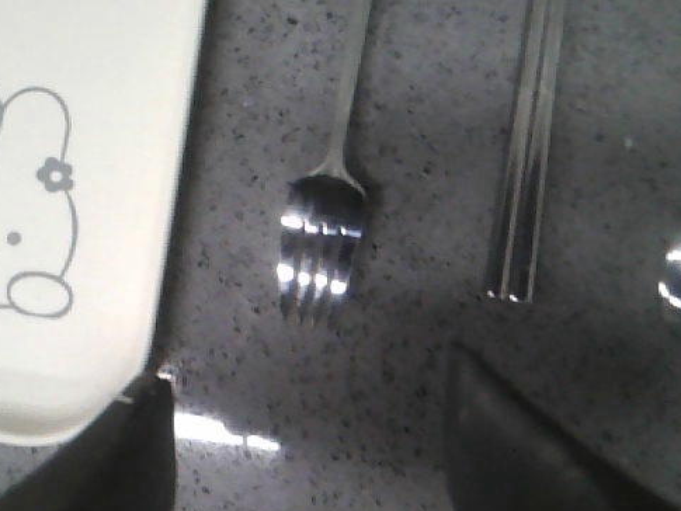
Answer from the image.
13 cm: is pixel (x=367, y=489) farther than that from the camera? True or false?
true
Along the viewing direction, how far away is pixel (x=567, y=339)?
22.2 cm
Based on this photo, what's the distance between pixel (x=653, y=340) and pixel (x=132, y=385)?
17.3 cm
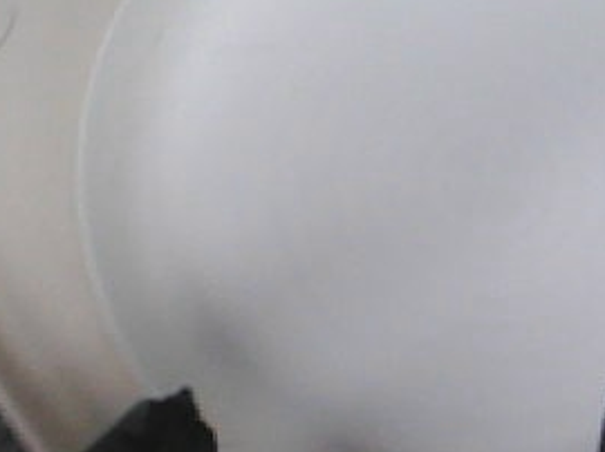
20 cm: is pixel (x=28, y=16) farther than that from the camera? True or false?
true
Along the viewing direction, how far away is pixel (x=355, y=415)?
24.6 cm
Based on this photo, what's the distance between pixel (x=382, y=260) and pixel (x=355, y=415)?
3.6 cm
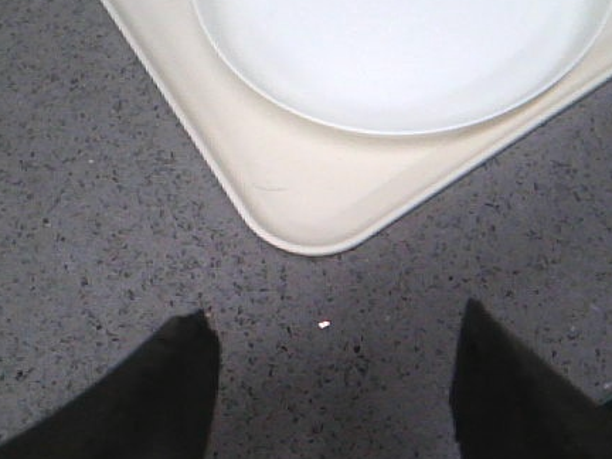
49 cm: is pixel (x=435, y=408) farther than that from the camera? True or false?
false
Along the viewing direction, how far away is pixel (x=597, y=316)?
25.0 cm
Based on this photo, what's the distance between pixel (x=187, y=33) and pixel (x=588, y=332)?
21.0 cm
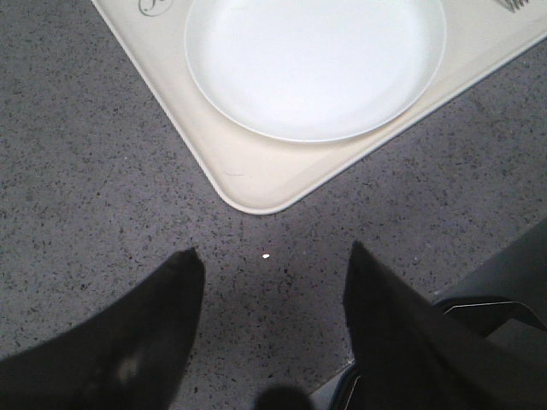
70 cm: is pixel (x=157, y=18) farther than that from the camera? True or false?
false
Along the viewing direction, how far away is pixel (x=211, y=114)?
30.3 cm
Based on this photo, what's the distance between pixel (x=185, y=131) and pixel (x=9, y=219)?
13.2 cm
